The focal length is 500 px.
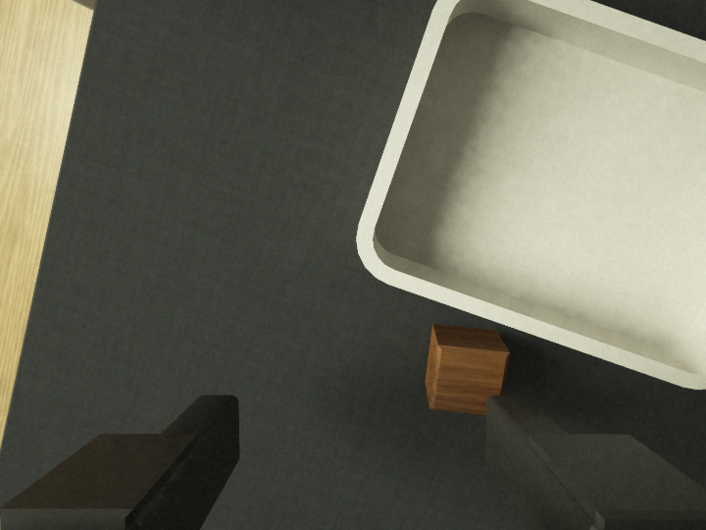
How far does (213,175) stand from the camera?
0.18 meters

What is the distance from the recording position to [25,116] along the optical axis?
103.2cm

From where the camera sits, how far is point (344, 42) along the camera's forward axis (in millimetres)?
165

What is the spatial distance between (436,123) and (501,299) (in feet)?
0.20

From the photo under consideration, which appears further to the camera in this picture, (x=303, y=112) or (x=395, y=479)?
(x=395, y=479)

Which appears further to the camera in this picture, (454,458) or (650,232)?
(454,458)

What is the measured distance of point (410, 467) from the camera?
0.20m

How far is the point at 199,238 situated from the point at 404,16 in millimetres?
104

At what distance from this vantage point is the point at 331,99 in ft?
0.56

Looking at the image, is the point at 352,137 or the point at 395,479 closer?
the point at 352,137

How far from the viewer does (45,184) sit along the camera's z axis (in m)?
1.06

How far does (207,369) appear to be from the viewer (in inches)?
7.67

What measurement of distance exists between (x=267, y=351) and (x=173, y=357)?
0.04 metres

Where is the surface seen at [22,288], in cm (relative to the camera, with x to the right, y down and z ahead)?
(-73.9, 5.1, 111.7)

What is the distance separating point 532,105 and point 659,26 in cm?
3.9

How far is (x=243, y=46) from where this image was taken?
16.8cm

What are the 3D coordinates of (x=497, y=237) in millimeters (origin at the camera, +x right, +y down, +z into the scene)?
(50, -10, 173)
